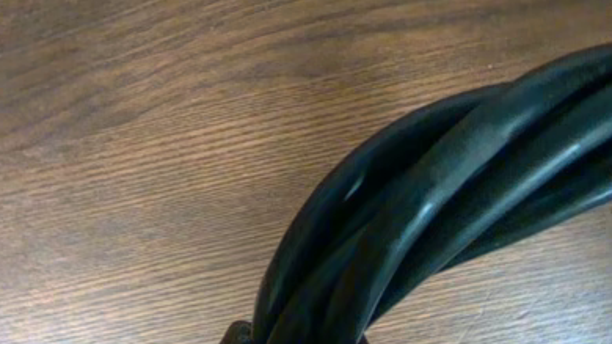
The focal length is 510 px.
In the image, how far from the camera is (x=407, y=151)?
0.079m

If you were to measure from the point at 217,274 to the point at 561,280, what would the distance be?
0.133 meters

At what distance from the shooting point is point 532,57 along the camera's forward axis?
187 millimetres

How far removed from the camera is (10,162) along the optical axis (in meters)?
0.195

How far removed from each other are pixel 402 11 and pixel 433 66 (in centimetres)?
2.3

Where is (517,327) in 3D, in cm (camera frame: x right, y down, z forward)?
(8.2, 6.1, 19.8)

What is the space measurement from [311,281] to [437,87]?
5.05 inches

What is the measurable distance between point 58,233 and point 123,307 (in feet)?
0.125

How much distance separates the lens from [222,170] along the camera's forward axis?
19.3 cm

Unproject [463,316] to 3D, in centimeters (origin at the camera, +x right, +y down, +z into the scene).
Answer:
(6.1, 5.6, 19.8)

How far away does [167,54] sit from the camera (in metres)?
0.189

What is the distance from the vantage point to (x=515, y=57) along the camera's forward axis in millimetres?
187

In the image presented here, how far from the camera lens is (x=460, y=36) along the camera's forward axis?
0.611 feet

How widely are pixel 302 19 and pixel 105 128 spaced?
0.084 meters

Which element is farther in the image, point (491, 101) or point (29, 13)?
point (29, 13)

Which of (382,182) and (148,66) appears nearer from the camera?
(382,182)

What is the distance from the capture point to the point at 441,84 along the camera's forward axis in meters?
0.188

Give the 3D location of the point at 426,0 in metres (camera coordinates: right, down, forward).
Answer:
(0.044, -0.062, 0.185)

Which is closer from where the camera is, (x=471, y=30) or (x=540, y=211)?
(x=540, y=211)

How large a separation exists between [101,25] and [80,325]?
0.117 metres

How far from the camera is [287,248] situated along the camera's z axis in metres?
0.083
